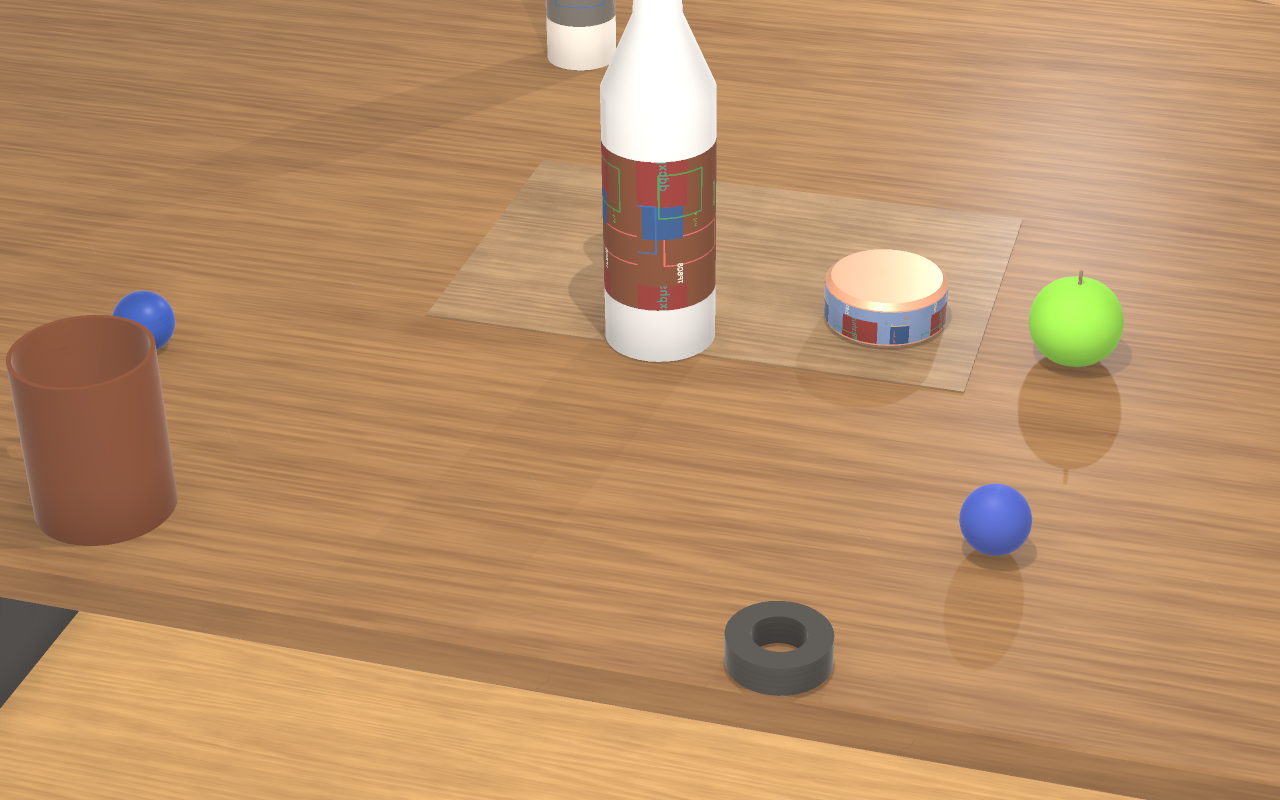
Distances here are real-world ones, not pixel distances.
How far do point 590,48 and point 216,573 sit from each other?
75.4 centimetres

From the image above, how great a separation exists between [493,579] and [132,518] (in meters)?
0.225

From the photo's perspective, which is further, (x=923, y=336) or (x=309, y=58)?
(x=309, y=58)

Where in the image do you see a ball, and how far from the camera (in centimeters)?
[995, 519], 133.2 centimeters

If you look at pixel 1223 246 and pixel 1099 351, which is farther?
pixel 1223 246

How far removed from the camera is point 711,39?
2.018m

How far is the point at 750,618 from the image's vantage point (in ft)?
4.196

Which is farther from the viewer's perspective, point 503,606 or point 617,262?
point 617,262

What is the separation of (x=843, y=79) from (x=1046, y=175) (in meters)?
0.235

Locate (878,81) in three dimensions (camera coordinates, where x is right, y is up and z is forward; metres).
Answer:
(0.202, 0.270, 1.938)

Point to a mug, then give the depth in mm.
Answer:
[93, 430], 1336 mm

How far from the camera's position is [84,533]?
137.3 centimetres

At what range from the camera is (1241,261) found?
5.453ft

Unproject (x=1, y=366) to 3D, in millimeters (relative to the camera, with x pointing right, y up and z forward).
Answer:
(-436, 23, 1558)

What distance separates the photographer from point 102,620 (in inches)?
102.68

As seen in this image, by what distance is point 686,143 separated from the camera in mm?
1467

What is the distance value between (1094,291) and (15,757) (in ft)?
4.556

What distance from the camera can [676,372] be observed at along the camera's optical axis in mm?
1540

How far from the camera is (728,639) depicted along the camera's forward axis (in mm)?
1263
